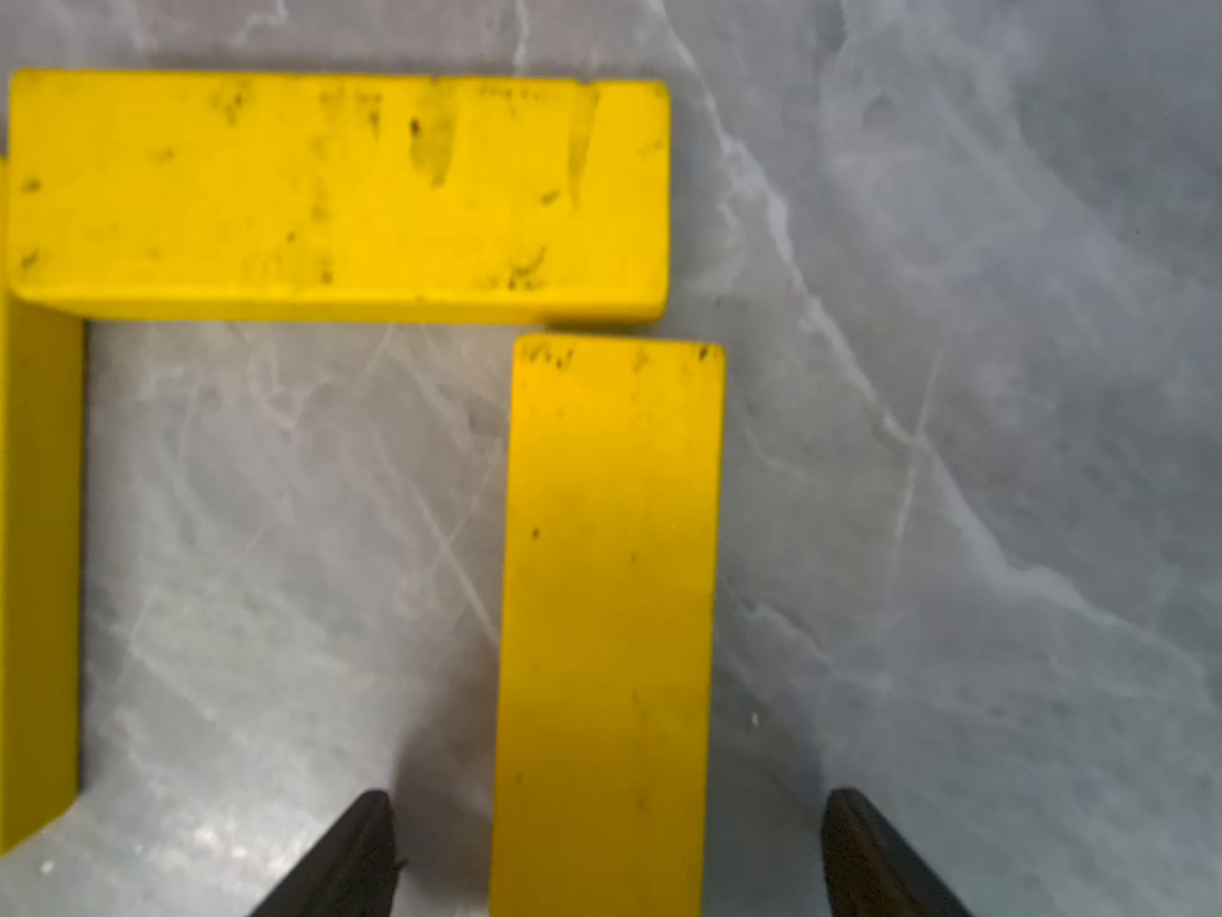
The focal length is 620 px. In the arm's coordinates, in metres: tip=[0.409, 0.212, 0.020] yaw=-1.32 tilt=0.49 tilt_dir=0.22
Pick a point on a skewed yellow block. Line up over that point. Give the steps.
Skewed yellow block: pixel (618, 407)
Going straight down, the gripper lands at: (612, 824)
Gap right in the picture ≈ 0.000 m
Gap up in the picture ≈ 0.059 m
Picture right, in the arm's axes = (cos(yaw), sin(yaw)) = (cos(-1.32), sin(-1.32)) = (0.248, -0.969)
Picture up, in the arm's axes = (-sin(yaw), cos(yaw)) = (0.969, 0.248)
Move = gap right × picture right + gap up × picture up = 0.000 × (0.248, -0.969) + 0.059 × (0.969, 0.248) = (0.057, 0.015) m
Target = tip + move = (0.409, 0.212) + (0.057, 0.015) = (0.466, 0.227) m
Distance to move = √(0.057² + 0.015²) = 0.059 m
Already lined up (within 0.02 m)? 0.059 ≥ 0.02, so no
